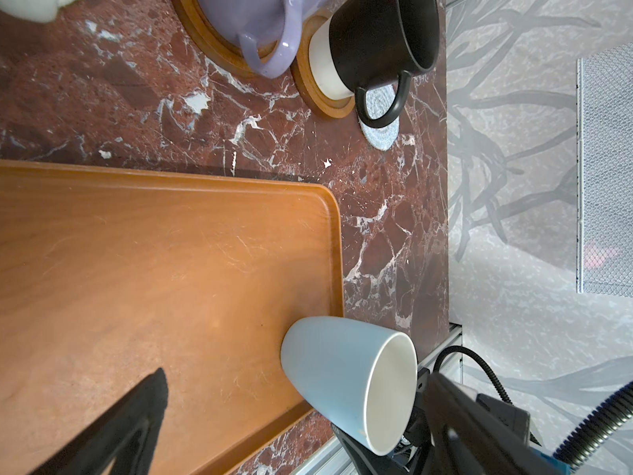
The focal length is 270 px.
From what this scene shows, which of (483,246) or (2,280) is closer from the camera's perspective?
(2,280)

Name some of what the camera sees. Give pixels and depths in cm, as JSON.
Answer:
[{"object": "black cup", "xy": [375, 40], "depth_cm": 22.9}, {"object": "grey coaster", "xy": [381, 139], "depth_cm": 39.6}, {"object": "lavender cup", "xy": [264, 36], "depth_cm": 20.2}, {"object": "tray", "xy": [80, 254], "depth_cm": 14.8}]

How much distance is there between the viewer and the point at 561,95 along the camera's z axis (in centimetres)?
54.9

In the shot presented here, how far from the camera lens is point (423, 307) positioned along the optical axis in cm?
52.3

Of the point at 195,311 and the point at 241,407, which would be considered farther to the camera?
the point at 241,407

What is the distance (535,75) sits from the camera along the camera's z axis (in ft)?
1.876

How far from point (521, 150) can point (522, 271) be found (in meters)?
0.237

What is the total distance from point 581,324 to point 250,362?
639 millimetres

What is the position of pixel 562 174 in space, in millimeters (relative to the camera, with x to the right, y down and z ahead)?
(468, -113, 554)

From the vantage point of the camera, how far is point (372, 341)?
0.207 metres

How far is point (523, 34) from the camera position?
58.0 cm

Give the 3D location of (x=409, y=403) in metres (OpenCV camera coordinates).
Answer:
(0.078, 0.133, 0.236)

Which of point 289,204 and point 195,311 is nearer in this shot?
point 195,311

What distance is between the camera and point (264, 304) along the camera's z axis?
248 millimetres

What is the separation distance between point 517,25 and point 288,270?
0.696m

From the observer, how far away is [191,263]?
19.7 centimetres

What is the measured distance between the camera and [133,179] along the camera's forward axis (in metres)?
0.165

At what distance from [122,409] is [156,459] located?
16.2 centimetres
